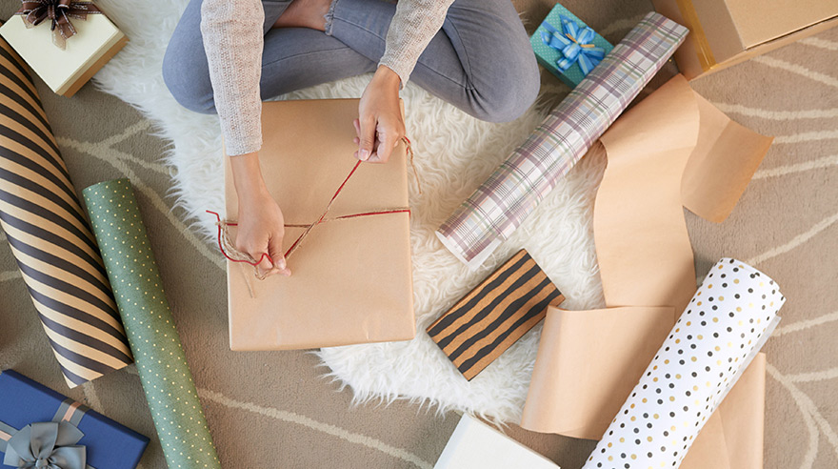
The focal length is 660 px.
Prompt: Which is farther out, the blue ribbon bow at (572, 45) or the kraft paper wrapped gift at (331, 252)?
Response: the blue ribbon bow

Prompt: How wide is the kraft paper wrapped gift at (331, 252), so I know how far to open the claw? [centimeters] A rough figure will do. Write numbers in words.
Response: twenty-eight centimetres

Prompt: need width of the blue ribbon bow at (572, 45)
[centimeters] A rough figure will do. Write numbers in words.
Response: thirteen centimetres

